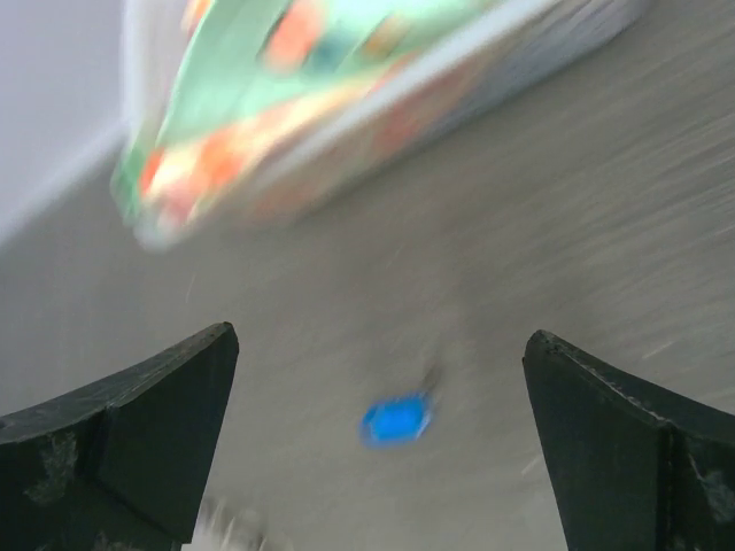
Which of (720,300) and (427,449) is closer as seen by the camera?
(720,300)

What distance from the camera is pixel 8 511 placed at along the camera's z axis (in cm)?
6.4

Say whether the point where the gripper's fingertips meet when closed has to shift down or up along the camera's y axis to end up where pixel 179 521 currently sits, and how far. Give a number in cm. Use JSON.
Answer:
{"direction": "down", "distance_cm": 3.6}

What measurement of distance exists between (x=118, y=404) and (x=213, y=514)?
344 mm

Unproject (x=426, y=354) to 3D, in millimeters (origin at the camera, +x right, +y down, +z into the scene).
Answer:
(37, 49, 307)

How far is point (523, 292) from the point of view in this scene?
280 mm

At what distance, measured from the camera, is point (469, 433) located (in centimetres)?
28.2

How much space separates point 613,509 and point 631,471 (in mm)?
12

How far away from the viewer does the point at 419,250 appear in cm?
32.4

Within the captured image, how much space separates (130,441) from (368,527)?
25.3 centimetres

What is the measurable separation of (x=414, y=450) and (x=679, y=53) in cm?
26.7

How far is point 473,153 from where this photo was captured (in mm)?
315

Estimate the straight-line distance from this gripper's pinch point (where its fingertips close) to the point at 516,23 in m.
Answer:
0.155

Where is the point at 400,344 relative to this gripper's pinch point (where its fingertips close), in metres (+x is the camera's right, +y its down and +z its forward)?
(0.018, 0.025, 0.170)

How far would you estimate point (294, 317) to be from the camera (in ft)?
1.231

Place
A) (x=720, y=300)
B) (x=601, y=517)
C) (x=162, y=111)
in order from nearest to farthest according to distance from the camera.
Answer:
(x=601, y=517), (x=720, y=300), (x=162, y=111)

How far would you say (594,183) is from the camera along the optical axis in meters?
0.269

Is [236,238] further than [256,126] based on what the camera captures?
Yes

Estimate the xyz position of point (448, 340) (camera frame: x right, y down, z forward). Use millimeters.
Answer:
(50, 40, 300)

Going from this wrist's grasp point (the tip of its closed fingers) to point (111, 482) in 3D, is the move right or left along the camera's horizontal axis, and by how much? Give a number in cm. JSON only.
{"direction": "left", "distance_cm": 4.7}

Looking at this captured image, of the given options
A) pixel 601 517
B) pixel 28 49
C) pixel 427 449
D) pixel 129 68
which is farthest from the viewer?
pixel 28 49

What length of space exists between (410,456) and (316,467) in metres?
0.075

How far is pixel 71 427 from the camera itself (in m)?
0.078

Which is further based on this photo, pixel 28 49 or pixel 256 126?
pixel 28 49

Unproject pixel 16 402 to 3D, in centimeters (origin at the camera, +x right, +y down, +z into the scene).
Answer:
(-41.8, 15.2, 60.3)

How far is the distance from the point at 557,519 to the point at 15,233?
0.761 meters

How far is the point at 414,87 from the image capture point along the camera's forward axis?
0.745 ft
